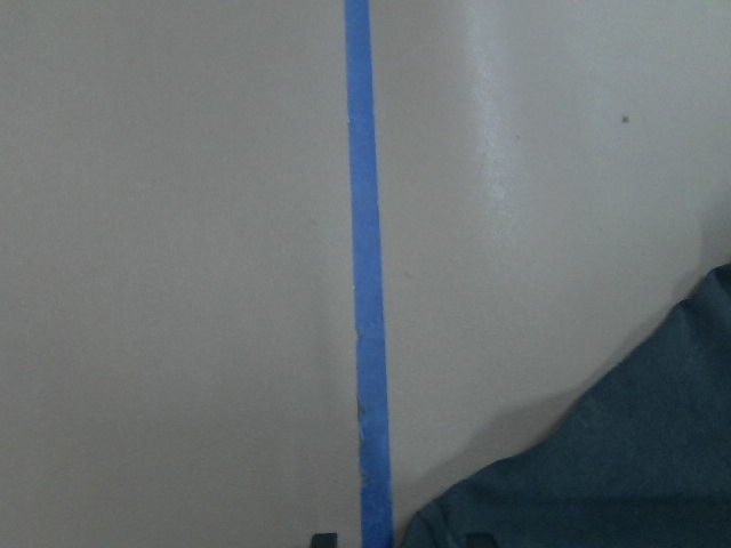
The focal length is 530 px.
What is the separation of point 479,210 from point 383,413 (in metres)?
0.084

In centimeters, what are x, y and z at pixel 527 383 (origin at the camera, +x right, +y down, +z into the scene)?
(5.7, 3.7, 18.7)

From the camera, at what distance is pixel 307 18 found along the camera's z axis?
0.207 metres

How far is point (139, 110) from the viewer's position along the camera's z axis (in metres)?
0.179

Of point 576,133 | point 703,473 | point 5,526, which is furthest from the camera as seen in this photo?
point 576,133

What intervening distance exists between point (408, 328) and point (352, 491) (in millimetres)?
55

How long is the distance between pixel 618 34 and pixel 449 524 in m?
0.228

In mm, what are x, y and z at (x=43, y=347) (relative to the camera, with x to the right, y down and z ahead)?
(-93, 20, 152)

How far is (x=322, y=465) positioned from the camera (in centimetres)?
16.2

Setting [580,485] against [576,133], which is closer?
[580,485]

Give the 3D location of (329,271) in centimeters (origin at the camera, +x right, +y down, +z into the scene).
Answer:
(-1.2, -0.2, 18.0)

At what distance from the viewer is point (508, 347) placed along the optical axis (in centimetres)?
18.9

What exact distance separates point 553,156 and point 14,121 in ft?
0.640

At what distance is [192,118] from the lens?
0.601 feet

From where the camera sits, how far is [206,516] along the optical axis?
0.151 m

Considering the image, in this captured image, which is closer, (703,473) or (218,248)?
(218,248)

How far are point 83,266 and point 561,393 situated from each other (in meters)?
0.164

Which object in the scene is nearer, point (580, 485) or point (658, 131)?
point (580, 485)

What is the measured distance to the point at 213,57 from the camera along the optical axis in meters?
0.192

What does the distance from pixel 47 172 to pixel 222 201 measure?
0.054 m

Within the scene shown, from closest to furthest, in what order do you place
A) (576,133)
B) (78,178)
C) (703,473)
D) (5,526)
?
1. (5,526)
2. (78,178)
3. (703,473)
4. (576,133)

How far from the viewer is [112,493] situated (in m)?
0.147

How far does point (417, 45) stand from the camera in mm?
216
